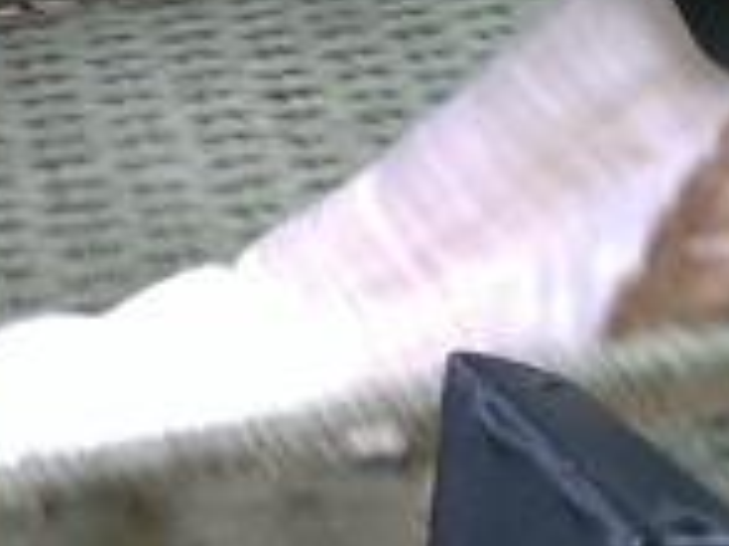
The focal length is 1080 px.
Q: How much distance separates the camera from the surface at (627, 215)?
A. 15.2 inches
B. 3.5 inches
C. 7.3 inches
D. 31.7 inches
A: C
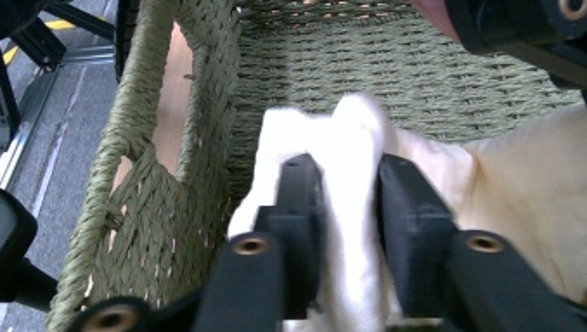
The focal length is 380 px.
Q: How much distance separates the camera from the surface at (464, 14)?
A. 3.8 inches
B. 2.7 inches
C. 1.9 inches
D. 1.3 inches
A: B
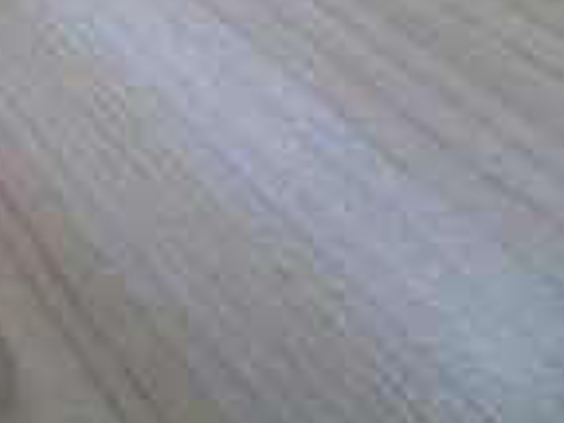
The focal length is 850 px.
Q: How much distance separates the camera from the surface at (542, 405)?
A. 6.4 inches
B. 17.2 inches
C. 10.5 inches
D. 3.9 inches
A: D
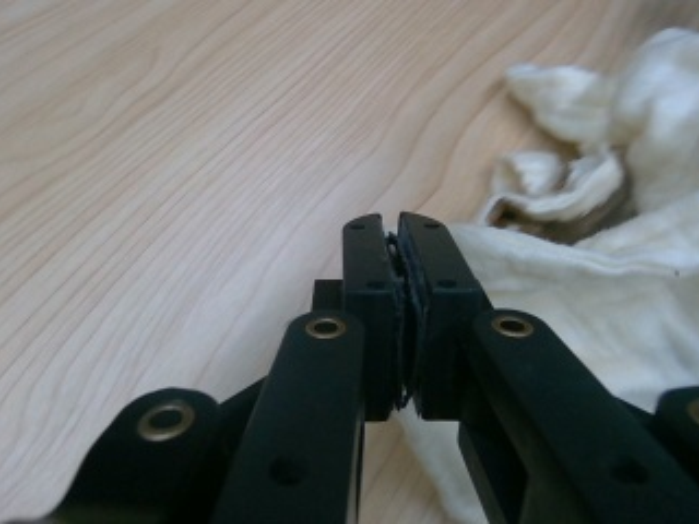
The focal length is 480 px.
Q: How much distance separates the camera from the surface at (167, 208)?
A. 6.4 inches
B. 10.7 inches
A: A
